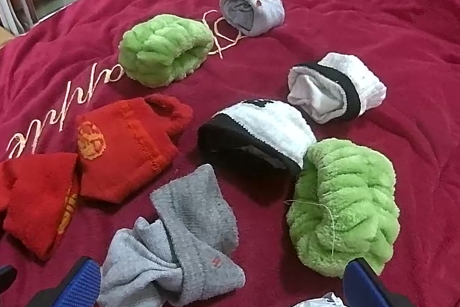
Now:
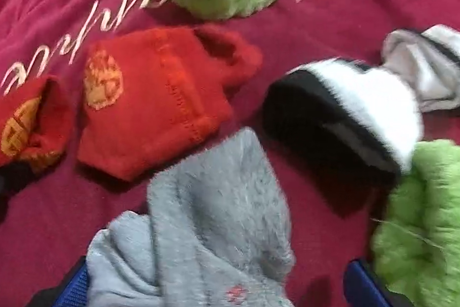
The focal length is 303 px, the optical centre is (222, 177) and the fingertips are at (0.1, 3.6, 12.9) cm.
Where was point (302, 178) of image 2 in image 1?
[234, 185]
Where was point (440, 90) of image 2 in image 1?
[332, 103]
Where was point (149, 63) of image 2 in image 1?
[120, 126]
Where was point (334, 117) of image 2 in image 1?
[245, 141]
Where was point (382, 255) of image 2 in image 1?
[292, 223]
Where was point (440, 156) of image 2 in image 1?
[322, 149]
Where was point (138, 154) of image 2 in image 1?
[123, 184]
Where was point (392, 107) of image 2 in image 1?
[285, 126]
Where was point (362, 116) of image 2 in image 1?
[263, 136]
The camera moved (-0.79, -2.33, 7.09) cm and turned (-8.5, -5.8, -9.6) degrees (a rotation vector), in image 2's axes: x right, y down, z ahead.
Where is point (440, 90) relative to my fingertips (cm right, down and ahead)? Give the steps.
Match in image 1: (332, 103)
Lens distortion: too large to triangulate
Depth by eye ≈ 14.4 cm
Right of the camera ≈ 13.3 cm
Down from the camera ≈ -5.3 cm
Offset = (right, down, depth) − fingertips = (13.3, -5.3, 14.4) − (0.1, 3.6, 12.9) = (13.2, -8.9, 1.5) cm
Between the fingers? no
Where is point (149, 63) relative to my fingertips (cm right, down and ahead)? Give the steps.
Match in image 1: (120, 126)
Lens distortion: too large to triangulate
Depth by eye ≈ 12.7 cm
Right of the camera ≈ -3.3 cm
Down from the camera ≈ -5.1 cm
Offset = (right, down, depth) − fingertips = (-3.3, -5.1, 12.7) − (0.1, 3.6, 12.9) = (-3.4, -8.7, -0.2) cm
Between the fingers? no
